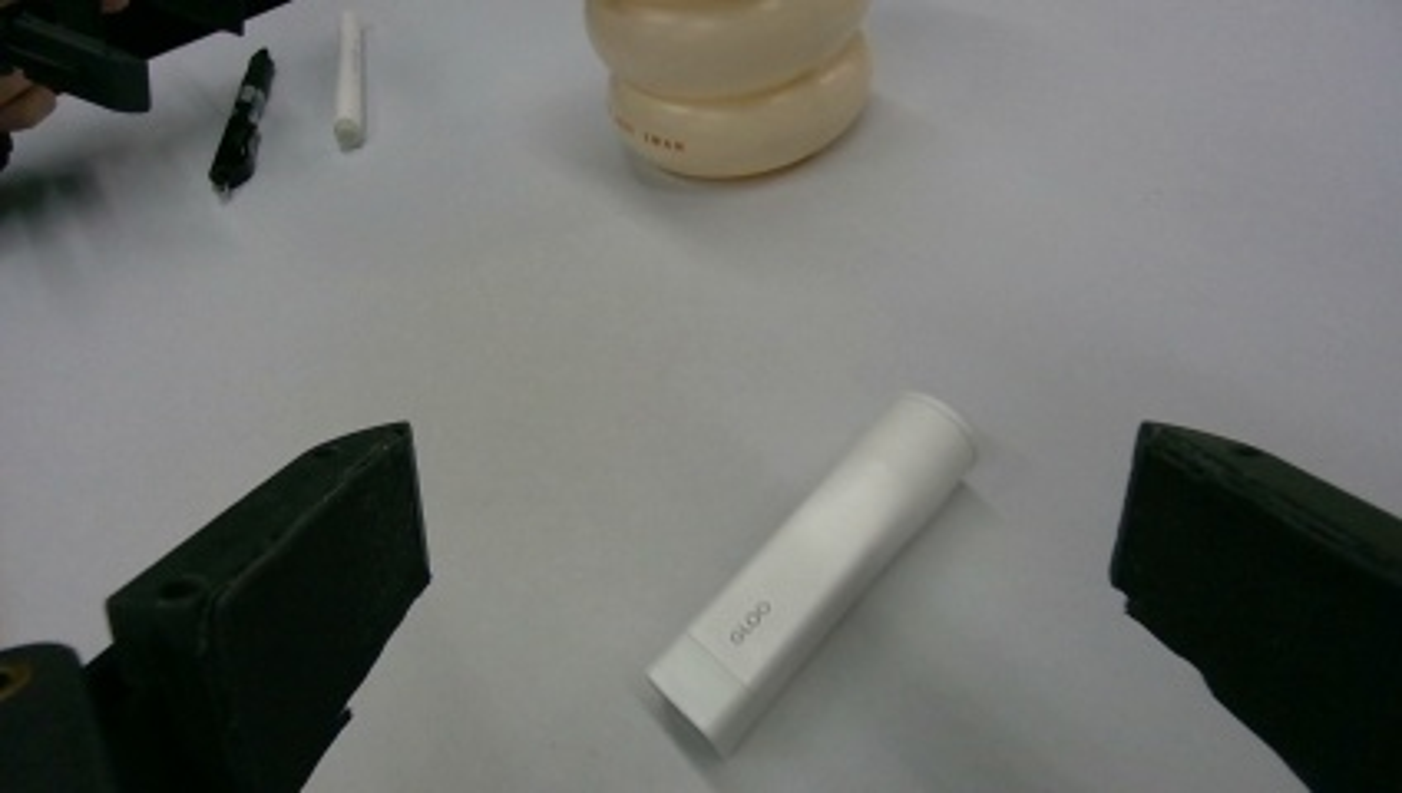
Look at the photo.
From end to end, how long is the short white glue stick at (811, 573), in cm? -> Around 9.2 cm, longest side.
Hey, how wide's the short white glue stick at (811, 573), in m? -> That'd be about 0.022 m.
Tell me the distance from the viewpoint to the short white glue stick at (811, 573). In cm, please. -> Somewhere near 15.5 cm.
